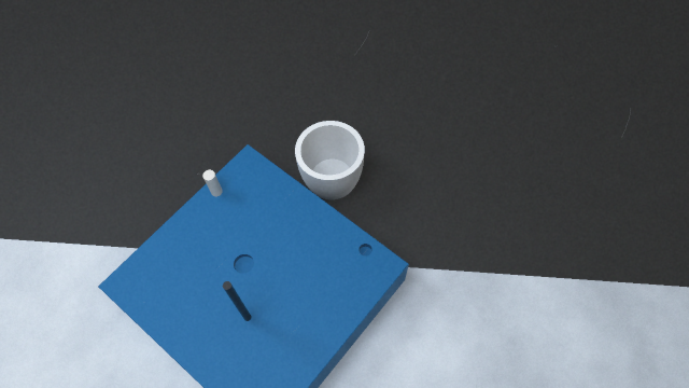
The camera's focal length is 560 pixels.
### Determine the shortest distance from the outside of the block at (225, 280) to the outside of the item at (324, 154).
About 0.6 centimetres

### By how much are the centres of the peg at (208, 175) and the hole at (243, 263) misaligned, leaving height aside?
About 6.2 centimetres

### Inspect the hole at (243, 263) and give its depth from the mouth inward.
About 0.5 centimetres

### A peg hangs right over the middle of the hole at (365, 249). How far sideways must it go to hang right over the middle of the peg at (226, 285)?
About 9.3 centimetres

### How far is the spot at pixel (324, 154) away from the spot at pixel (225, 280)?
About 13.7 centimetres

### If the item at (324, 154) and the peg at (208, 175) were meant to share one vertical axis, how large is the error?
About 9.0 centimetres

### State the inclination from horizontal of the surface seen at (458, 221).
About 0°

